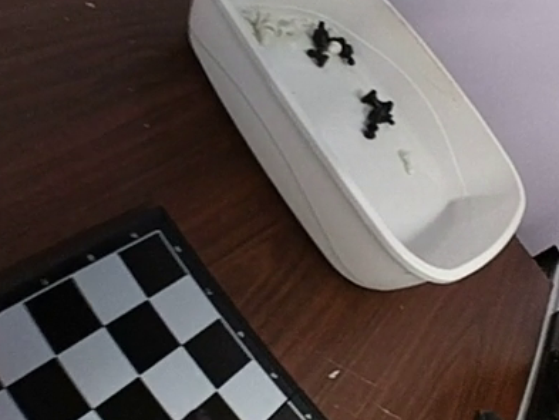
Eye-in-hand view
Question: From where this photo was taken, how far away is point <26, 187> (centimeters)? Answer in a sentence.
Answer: Point <26, 187> lies at roughly 26.7 cm from the camera.

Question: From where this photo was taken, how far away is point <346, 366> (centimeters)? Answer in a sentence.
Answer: Point <346, 366> lies at roughly 32.7 cm from the camera.

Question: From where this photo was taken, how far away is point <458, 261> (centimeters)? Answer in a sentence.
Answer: Point <458, 261> lies at roughly 34.7 cm from the camera.

